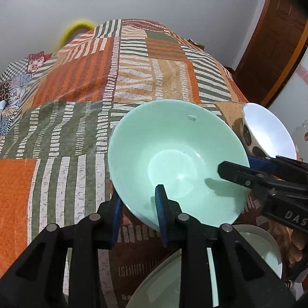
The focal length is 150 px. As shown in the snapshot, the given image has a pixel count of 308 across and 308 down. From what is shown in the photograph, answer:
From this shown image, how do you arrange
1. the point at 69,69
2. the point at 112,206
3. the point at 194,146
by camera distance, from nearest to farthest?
the point at 112,206 < the point at 194,146 < the point at 69,69

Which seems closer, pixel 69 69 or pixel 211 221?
pixel 211 221

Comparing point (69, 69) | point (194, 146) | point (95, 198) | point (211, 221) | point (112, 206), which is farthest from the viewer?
point (69, 69)

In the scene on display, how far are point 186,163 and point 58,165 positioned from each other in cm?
16.2

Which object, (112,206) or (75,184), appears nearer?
(112,206)

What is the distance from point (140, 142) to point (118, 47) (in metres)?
0.330

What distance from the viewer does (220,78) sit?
0.367 metres

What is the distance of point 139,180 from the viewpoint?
14.3cm

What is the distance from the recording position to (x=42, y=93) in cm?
21.6

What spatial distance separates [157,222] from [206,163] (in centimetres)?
10.9

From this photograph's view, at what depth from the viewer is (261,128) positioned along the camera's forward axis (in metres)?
0.241

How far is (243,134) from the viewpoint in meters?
0.205

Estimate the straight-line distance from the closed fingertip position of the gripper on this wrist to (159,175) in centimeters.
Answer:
4.0

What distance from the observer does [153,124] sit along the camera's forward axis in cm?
16.2

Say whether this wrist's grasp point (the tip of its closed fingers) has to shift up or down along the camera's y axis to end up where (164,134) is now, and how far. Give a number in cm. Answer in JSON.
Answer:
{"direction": "up", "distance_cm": 5.7}

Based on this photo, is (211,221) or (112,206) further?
(211,221)

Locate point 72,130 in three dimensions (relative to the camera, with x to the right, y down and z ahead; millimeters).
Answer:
(-115, -33, 183)

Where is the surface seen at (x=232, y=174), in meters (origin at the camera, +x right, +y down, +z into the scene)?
(0.078, 0.021, 0.129)

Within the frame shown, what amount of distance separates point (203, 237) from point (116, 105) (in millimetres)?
230

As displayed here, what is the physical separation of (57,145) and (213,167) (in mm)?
206

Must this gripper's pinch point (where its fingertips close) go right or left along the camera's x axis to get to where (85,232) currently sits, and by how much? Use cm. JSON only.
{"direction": "left", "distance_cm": 2.2}

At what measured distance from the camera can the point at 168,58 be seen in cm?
33.5

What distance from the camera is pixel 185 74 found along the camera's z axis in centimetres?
31.7

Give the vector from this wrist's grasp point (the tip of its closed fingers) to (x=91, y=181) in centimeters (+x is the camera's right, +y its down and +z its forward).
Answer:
(-5.8, -0.3, 2.2)

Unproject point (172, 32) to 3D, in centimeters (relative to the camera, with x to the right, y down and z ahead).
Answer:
(9.8, -54.4, 48.2)

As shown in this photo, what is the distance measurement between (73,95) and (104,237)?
24.8 centimetres

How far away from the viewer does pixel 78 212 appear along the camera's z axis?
130 millimetres
